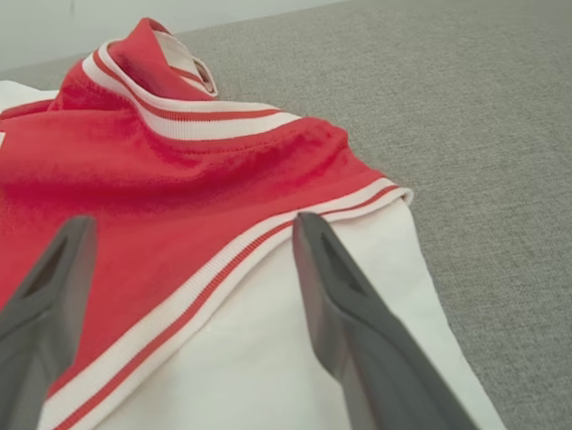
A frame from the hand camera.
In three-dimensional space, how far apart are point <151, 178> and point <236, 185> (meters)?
About 0.035 meters
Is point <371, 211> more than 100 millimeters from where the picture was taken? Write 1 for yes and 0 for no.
1
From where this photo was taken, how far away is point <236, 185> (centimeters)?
About 19.9 centimeters
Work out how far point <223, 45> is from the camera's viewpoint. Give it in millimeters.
About 346 millimeters
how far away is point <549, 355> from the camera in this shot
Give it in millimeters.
About 156 millimeters
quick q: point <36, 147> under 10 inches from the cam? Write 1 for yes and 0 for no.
1
